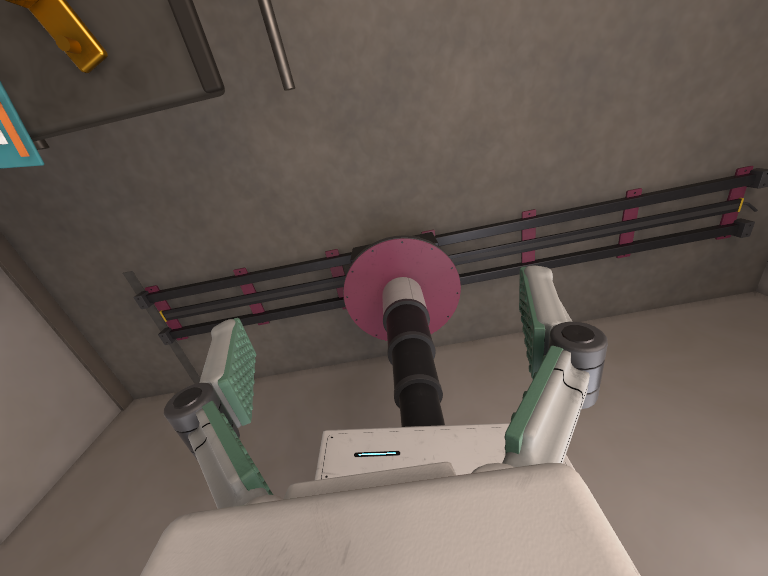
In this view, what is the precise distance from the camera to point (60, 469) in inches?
55.79

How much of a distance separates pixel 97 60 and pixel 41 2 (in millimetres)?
78

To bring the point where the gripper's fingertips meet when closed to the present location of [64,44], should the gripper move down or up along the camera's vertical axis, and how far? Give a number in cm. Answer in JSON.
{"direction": "up", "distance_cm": 34.1}

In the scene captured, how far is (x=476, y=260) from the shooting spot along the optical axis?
1436 millimetres

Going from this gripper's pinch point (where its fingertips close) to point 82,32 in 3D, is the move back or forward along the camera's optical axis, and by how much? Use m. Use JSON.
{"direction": "forward", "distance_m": 0.274}

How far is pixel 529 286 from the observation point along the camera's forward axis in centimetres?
13.1

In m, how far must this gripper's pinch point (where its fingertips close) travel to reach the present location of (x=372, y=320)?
1.15

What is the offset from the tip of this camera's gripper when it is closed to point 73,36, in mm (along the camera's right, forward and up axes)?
(-433, 276, 365)

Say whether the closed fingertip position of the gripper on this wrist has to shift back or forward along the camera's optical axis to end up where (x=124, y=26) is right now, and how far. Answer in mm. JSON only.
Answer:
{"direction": "forward", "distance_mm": 283}

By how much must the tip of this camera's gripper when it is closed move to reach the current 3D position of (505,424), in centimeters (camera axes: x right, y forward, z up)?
(20.6, 36.1, -21.6)

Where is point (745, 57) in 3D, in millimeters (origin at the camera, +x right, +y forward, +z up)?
(1314, 1124, 838)

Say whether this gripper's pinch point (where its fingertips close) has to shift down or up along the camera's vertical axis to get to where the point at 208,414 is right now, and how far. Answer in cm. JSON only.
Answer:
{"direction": "down", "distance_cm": 2.8}

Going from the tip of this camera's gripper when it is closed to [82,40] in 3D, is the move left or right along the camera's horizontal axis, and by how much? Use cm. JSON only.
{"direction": "left", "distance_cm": 42.3}

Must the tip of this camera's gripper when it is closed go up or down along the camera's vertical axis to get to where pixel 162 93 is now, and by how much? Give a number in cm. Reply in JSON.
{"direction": "up", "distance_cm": 31.4}

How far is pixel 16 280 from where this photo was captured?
4.499 feet

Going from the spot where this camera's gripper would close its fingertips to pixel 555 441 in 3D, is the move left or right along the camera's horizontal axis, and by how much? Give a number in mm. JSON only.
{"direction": "right", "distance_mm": 45}

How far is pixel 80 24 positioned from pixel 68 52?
4.3 centimetres

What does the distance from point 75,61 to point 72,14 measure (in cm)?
5.6

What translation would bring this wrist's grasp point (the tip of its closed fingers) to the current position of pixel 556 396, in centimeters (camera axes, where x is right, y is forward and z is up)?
(5.0, -7.2, -1.7)

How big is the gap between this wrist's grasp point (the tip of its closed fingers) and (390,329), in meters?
0.82
